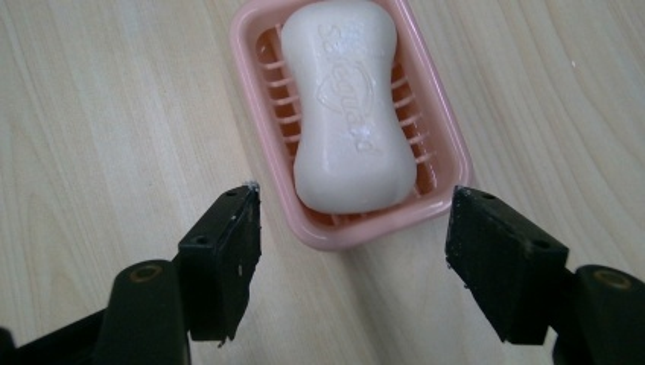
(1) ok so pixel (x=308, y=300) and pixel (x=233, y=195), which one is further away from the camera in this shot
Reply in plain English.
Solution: That would be pixel (x=308, y=300).
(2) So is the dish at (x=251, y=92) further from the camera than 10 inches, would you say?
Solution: no
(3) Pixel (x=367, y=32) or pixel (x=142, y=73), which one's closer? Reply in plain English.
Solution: It's pixel (x=367, y=32).
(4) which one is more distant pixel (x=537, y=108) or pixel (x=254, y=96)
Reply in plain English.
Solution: It would be pixel (x=537, y=108).
